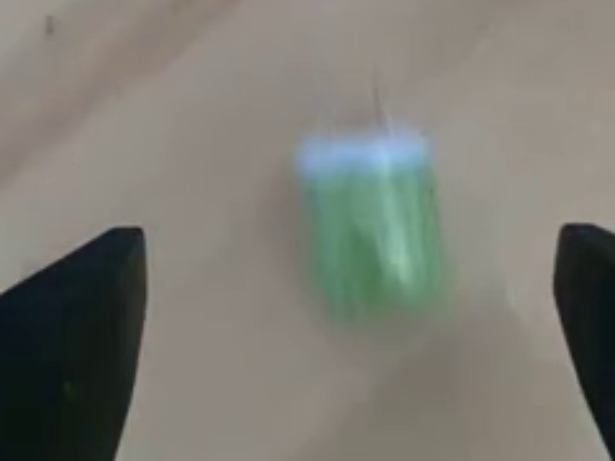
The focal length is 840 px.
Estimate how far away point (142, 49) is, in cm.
21.5
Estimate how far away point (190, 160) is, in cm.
20.8
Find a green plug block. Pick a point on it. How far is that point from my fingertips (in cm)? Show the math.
Where the fingertips would meet: at (364, 262), depth ≈ 10.9 cm
Green plug block: at (365, 172), depth ≈ 17.6 cm
Ahead = object depth - fingertip depth = 17.6 - 10.9 = 6.7 cm
Right of the fingertips ≈ 0.7 cm
Down from the fingertips ≈ -0.7 cm
Total distance = √(ahead² + right² + down²) = √(6.7² + 0.7² + (-0.7)²) = 6.8 cm
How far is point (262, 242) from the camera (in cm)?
20.3
